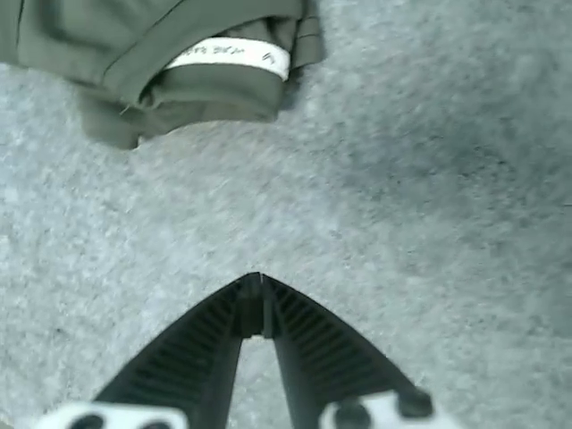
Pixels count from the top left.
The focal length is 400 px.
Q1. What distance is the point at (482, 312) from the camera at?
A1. Close to 0.196m.

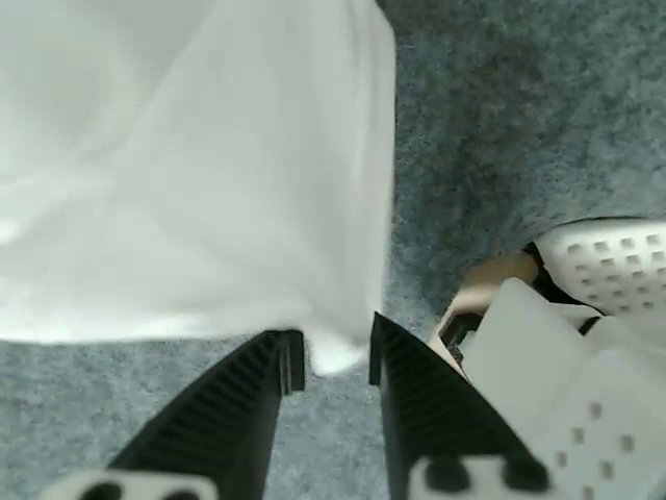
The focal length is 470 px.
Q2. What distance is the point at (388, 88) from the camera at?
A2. Close to 0.152m.

